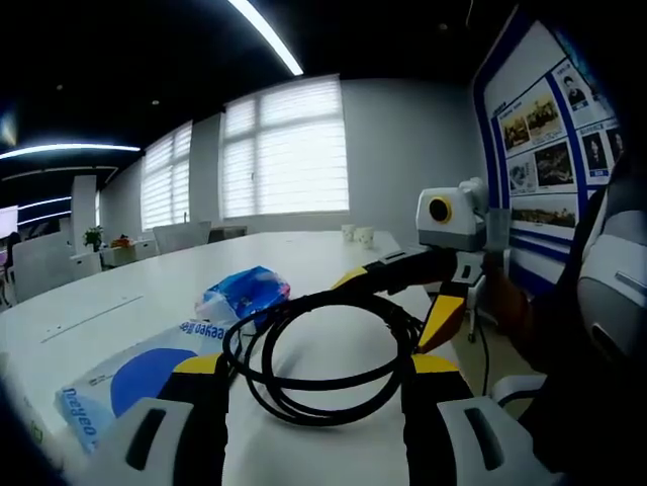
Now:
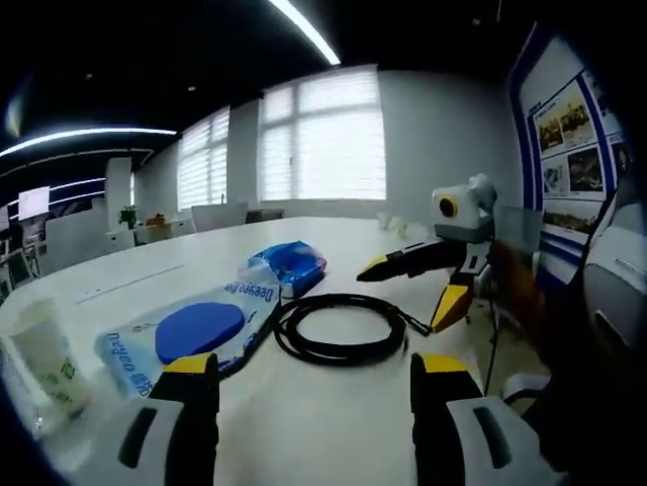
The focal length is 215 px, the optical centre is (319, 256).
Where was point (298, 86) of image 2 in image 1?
[260, 98]
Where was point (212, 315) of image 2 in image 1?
[168, 364]
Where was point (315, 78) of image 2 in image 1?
[277, 90]
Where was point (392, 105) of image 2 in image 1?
[355, 114]
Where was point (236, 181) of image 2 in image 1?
[198, 199]
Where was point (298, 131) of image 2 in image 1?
[260, 144]
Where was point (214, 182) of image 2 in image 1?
[177, 201]
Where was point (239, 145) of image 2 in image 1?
[201, 161]
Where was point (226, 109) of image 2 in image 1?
[189, 124]
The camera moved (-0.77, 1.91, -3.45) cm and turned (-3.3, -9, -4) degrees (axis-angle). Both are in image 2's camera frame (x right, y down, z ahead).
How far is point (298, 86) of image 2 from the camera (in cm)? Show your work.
In image 1: (260, 98)
Lens distortion: too large to triangulate
Estimated depth ≈ 221.1 cm
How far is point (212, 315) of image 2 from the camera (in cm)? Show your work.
In image 1: (168, 364)
Lens distortion: too large to triangulate
Estimated depth ≈ 20.8 cm
